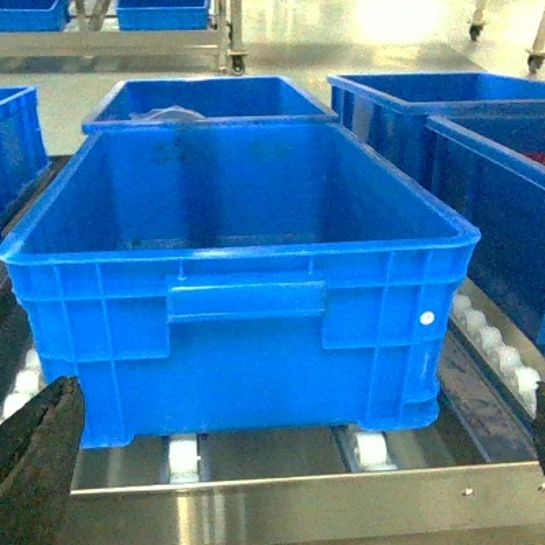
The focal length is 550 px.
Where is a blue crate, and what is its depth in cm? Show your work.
Position in the image: (226, 275)
Edge pixels: (15, 294), (466, 266)
Apparent span = √((466 - 15)² + (294 - 266)²) = 452 px
Actual span ≈ 30.7 cm
Distance = focal length · actual span / apparent span = 550 · 30.7 / 452 = 37.4 cm
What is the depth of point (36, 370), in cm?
55.2
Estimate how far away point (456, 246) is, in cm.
36.5
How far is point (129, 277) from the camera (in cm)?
35.8
